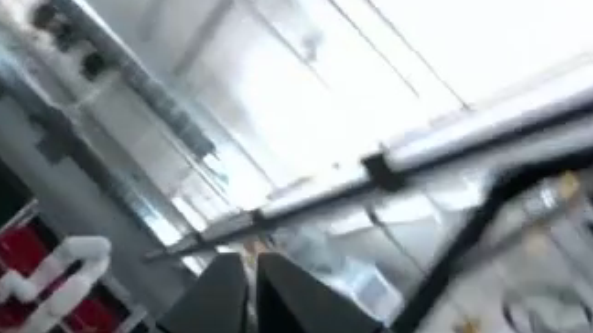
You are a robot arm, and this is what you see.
Query: What's the depth to the point at 418,209? Measure in m.
Result: 2.73 m
Query: What's the depth to the point at 28,41? Measure in m.
Result: 3.52 m
Query: What's the depth to the point at 513,70? Measure in m.
Result: 1.95 m
